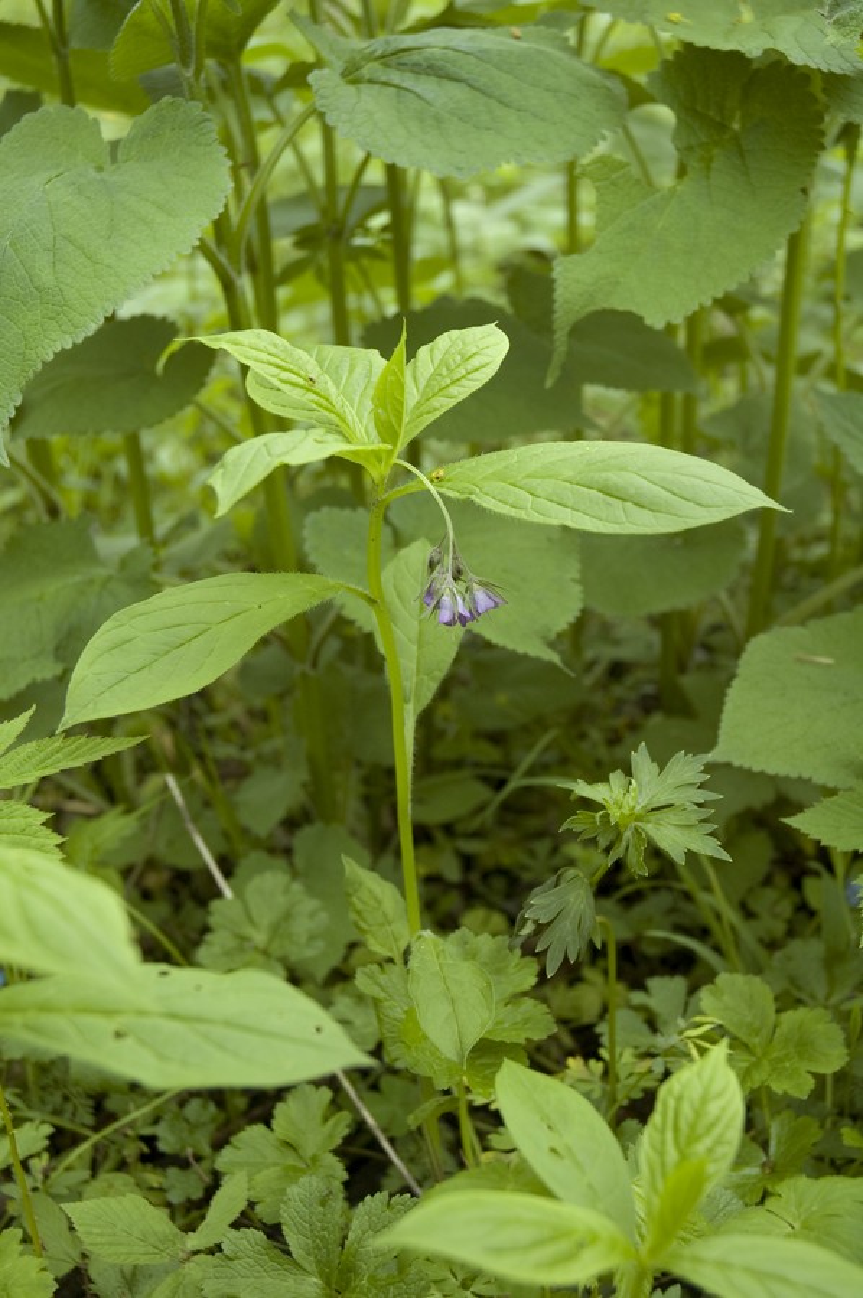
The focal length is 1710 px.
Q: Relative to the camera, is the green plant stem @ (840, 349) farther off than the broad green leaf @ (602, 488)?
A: yes
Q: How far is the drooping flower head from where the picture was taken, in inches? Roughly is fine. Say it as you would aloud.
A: twenty-three inches
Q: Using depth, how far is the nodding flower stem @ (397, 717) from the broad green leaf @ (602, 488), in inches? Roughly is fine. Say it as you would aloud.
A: five inches
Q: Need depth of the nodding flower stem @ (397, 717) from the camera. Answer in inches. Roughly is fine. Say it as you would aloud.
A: twenty-four inches
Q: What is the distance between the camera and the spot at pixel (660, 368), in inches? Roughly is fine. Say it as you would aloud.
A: thirty-five inches
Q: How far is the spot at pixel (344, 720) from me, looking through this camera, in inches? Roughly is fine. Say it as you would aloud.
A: thirty-seven inches
